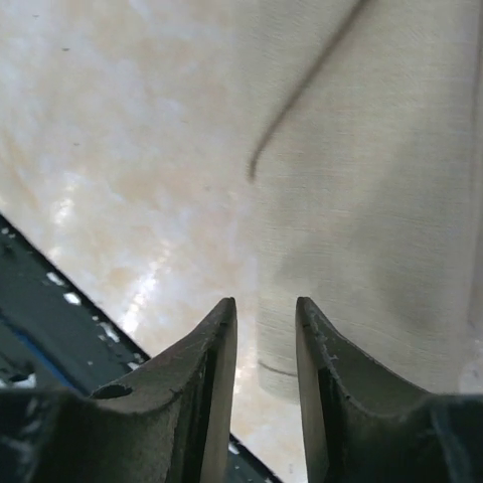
How much do the fingers need to go left or right to get in line with the soft beige-cream cloth napkin at 367,70 in cm?
Right: 3.3 centimeters.
